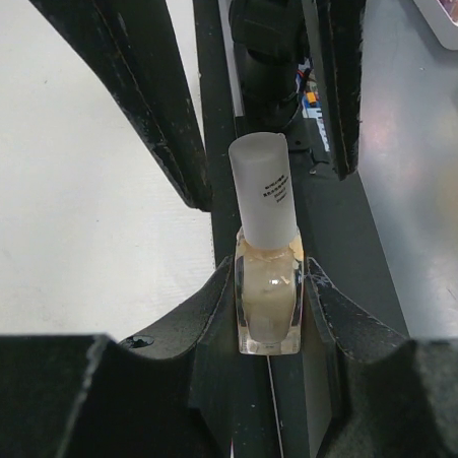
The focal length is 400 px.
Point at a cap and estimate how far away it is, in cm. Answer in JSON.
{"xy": [258, 155], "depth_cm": 10.4}
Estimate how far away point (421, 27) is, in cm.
61.5
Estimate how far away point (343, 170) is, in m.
0.105
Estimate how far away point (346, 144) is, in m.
0.099
